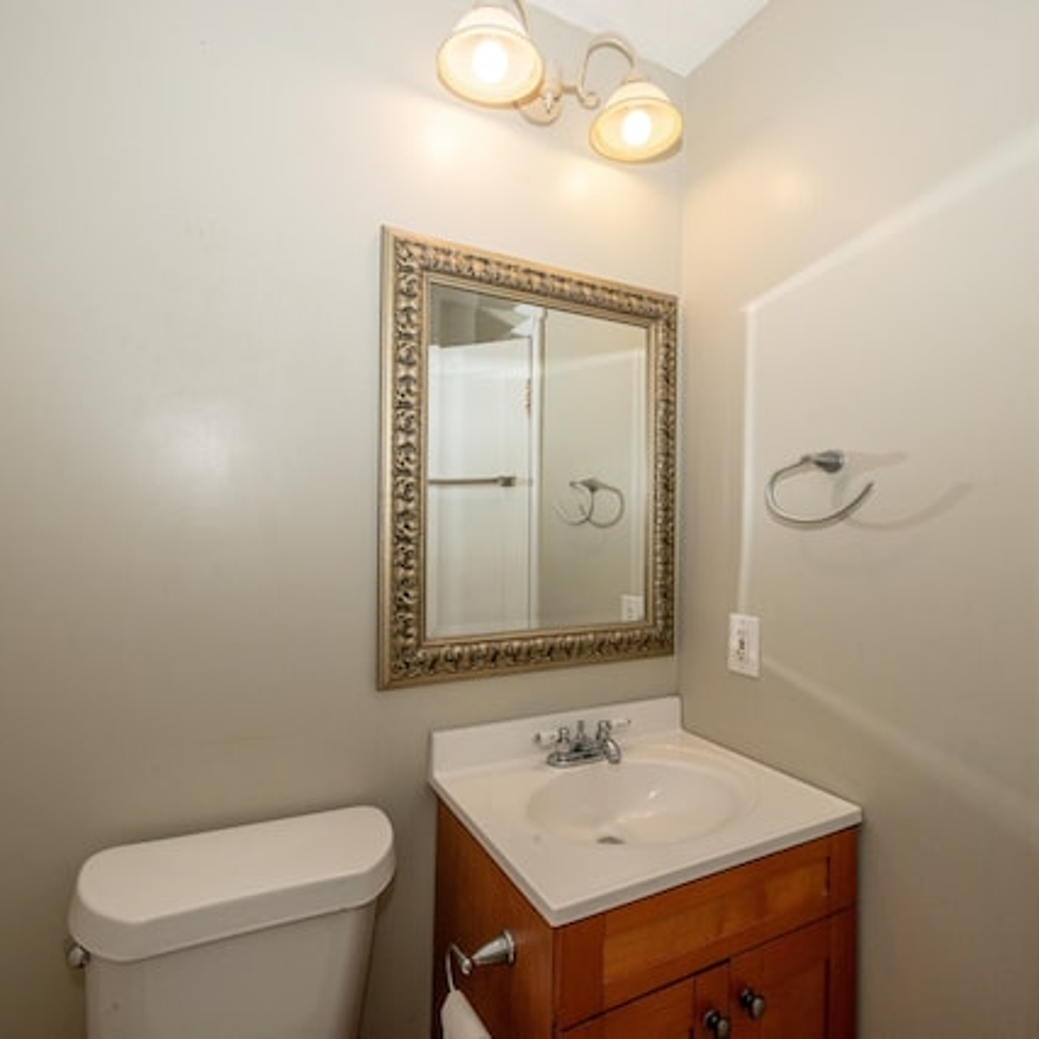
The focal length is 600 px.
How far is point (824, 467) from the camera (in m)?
1.14
